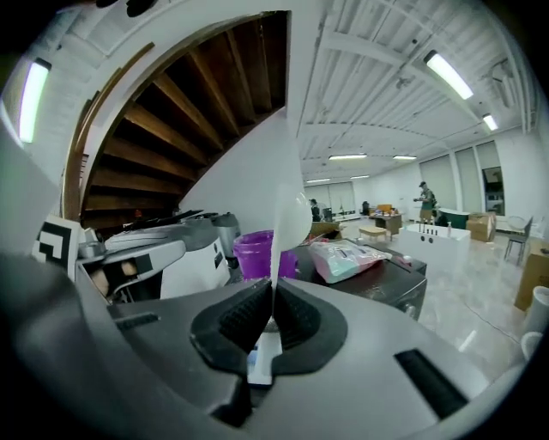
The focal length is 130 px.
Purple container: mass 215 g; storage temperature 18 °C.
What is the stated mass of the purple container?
215 g
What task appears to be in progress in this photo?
A gripper appears to be holding up a white, spoon-like utensil in a workspace.
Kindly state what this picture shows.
The picture shows a gripper holding a white utensil near a purple container in a large white room with a wooden staircase.
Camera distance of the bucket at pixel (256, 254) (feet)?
0.9 feet.
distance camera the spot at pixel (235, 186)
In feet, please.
5.3 feet.
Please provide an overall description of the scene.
The photo shows a bright, white-walled indoor workspace seen through a wide-angle lens, with dark gripper jaws in the foreground. A purple container and a plastic package are near the gripper, and the underside of a wooden staircase rises on the left. In the background, there are people, furniture and cardboard boxes beneath ceiling lights.
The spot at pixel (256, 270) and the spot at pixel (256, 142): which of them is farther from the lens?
The spot at pixel (256, 142).
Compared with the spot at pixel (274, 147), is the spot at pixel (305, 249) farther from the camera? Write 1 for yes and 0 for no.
0
